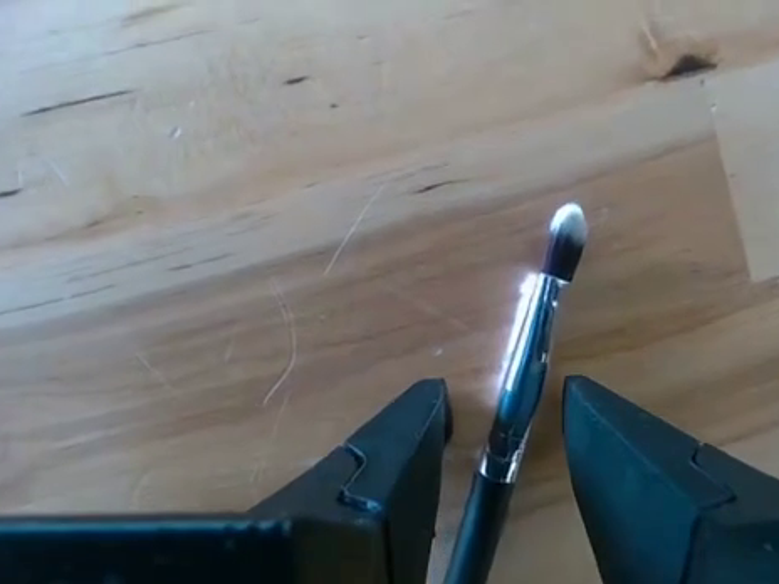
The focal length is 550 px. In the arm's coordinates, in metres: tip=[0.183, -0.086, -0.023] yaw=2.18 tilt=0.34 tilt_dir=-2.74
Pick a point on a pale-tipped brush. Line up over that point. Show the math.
Pale-tipped brush: pixel (536, 319)
Spot straight below the gripper: (512, 397)
Gap right in the image ~ 0.003 m
Gap up in the image ~ 0.016 m
Image right, in the arm's axes = (cos(yaw), sin(yaw)) = (cos(2.18), sin(2.18)) = (-0.572, 0.820)
Image up, in the arm's axes = (-sin(yaw), cos(yaw)) = (-0.820, -0.572)
Move = gap right * image right + gap up * image up = 0.003 * (-0.572, 0.820) + 0.016 * (-0.820, -0.572) = (-0.015, -0.007) m
Goal = tip + move = (0.183, -0.086) + (-0.015, -0.007) = (0.168, -0.093) m
Length of the move = sqrt((-0.015)**2 + (-0.007)**2) = 0.017 m
Lined up to begin with (within 0.02 m)? 0.017 < 0.02, so yes
